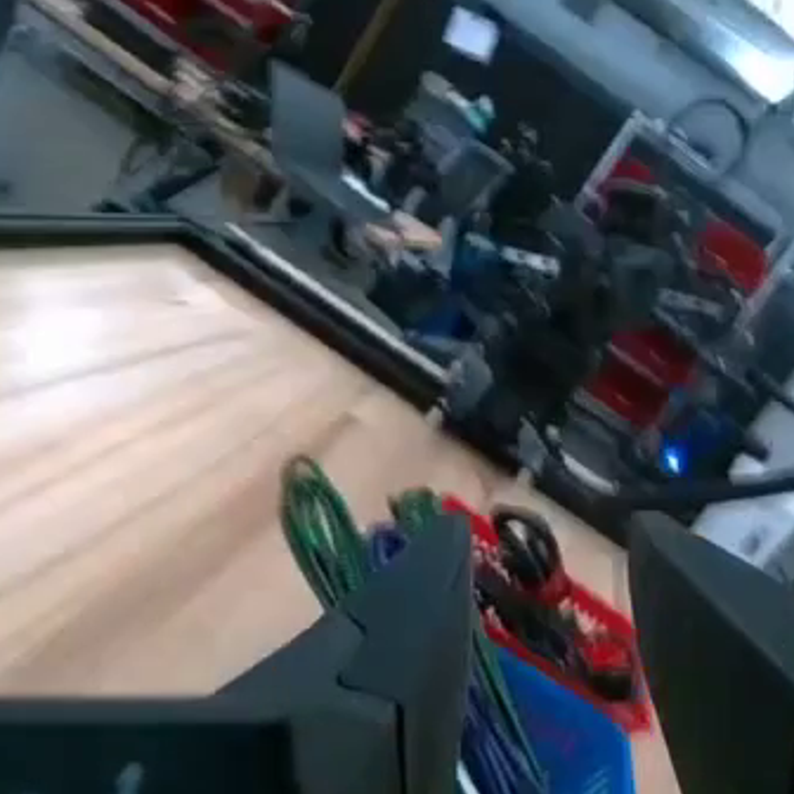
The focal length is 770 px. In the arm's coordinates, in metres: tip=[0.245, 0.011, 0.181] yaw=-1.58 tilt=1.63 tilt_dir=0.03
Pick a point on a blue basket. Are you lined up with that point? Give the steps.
Blue basket: pixel (582, 750)
Going straight down, the gripper lands: below the picture
Gap right in the picture ≈ 0.143 m
Gap up in the picture ≈ 0.204 m
Picture right, in the arm's axes = (cos(yaw), sin(yaw)) = (cos(-1.58), sin(-1.58)) = (-0.009, -1.000)
Picture up, in the arm's axes = (-sin(yaw), cos(yaw)) = (1.000, -0.009)
Move = gap right × picture right + gap up × picture up = 0.143 × (-0.009, -1.000) + 0.204 × (1.000, -0.009) = (0.203, -0.145) m
Goal = tip + move = (0.245, 0.011) + (0.203, -0.145) = (0.448, -0.134) m
Length of the move = √(0.203² + (-0.145)²) = 0.249 m
Lined up (within 0.02 m)? 0.249 ≥ 0.02, so no
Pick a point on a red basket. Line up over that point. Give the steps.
Red basket: pixel (617, 710)
Going straight down, the gripper lands: below the picture
Gap right in the picture ≈ 0.151 m
Gap up in the picture ≈ 0.217 m
Picture right, in the arm's axes = (cos(yaw), sin(yaw)) = (cos(-1.58), sin(-1.58)) = (-0.009, -1.000)
Picture up, in the arm's axes = (-sin(yaw), cos(yaw)) = (1.000, -0.009)
Move = gap right × picture right + gap up × picture up = 0.151 × (-0.009, -1.000) + 0.217 × (1.000, -0.009) = (0.216, -0.153) m
Goal = tip + move = (0.245, 0.011) + (0.216, -0.153) = (0.461, -0.142) m
Length of the move = √(0.216² + (-0.153)²) = 0.265 m
Already lined up (within 0.02 m)? 0.265 ≥ 0.02, so no
